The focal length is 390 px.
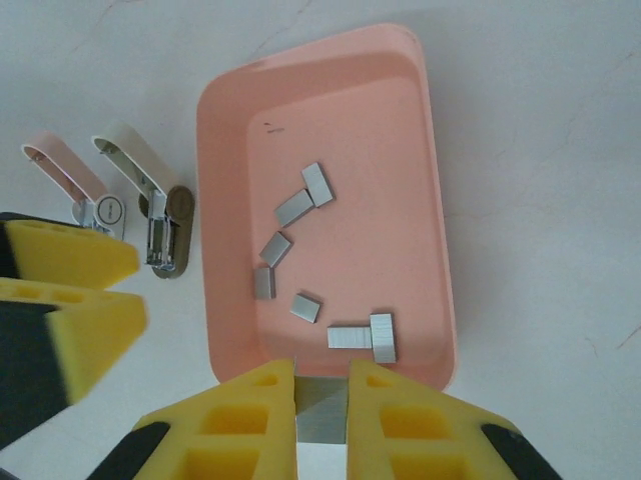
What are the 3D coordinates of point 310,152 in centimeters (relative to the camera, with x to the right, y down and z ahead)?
(-0.5, -5.5, 24.6)

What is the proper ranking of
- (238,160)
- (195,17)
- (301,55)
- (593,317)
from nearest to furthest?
(593,317) < (301,55) < (238,160) < (195,17)

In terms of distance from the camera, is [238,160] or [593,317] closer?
[593,317]

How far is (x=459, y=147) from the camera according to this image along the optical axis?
0.696ft

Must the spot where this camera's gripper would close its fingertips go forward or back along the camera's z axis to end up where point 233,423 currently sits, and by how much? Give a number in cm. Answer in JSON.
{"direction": "back", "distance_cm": 2.1}

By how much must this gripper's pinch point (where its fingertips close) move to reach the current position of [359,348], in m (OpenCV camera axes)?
(0.022, 0.028, 0.130)

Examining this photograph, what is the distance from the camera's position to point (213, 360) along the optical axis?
0.214 m

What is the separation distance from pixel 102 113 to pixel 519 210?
1.044ft

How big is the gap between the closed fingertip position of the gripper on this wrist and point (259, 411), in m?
0.026

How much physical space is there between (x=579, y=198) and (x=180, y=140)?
25.4 centimetres

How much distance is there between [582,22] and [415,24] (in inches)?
3.31

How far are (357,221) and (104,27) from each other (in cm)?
28.0

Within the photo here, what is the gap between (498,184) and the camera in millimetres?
204

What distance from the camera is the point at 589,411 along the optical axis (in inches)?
7.24

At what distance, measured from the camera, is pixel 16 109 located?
0.365 metres

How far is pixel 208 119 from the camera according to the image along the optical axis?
9.18 inches

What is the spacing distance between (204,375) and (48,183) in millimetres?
226

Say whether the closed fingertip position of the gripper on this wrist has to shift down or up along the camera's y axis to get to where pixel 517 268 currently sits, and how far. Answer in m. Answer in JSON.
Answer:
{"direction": "up", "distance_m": 0.019}

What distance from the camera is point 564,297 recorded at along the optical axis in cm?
19.0

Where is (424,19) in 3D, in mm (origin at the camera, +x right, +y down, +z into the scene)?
(61, -128, 225)

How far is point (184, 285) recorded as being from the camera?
27.9cm

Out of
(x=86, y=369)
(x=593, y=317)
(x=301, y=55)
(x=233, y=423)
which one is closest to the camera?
(x=233, y=423)

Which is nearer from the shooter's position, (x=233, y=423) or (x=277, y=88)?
(x=233, y=423)

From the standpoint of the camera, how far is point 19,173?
0.358 m

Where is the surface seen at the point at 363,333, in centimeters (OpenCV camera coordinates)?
(2.5, 5.3, 22.2)

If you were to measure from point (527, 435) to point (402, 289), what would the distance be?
0.093m

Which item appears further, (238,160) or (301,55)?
(238,160)
